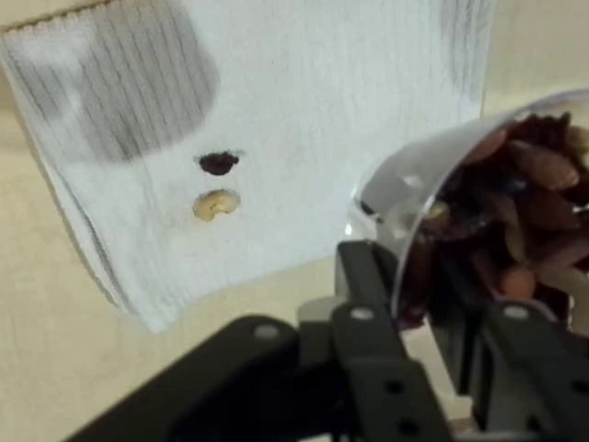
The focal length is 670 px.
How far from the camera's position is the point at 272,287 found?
17.01 inches

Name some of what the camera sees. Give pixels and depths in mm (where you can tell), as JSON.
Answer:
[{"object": "clear cup", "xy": [418, 169]}, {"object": "white cloth", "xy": [326, 93], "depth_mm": 335}]

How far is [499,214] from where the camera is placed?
0.164m

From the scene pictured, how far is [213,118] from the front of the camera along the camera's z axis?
1.069ft

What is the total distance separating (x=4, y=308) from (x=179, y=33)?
7.81 inches

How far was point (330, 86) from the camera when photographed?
0.333 meters

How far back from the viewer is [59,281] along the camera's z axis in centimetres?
38.1

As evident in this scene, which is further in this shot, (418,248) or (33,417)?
(33,417)

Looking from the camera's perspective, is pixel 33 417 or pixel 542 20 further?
pixel 33 417

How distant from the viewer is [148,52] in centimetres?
29.5

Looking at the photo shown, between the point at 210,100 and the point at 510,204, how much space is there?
189 mm

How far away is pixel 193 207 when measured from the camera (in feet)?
1.169

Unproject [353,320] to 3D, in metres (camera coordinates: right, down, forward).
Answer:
(0.011, 0.019, 0.127)

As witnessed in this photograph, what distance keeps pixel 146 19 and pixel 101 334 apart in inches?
8.47

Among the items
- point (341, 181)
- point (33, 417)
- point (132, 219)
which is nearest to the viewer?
point (132, 219)

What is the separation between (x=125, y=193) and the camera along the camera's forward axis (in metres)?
0.335

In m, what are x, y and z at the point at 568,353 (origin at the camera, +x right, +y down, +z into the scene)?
(0.045, 0.022, 0.112)

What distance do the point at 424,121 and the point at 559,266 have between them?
21.6cm
